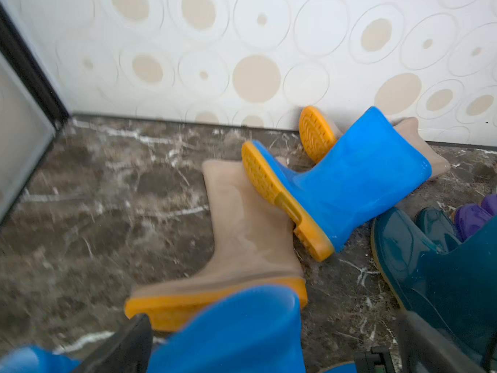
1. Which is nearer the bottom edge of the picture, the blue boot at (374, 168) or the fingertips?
the fingertips
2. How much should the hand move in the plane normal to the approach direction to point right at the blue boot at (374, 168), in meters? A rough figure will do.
right: 0.18 meters; down: 0.08 meters
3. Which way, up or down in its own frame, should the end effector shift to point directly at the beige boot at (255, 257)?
down
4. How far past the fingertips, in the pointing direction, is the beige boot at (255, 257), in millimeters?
about 212 millimeters
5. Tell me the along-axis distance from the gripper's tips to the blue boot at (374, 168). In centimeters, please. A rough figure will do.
about 34 centimeters
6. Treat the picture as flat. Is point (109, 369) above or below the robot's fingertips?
below
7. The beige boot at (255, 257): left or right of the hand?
left
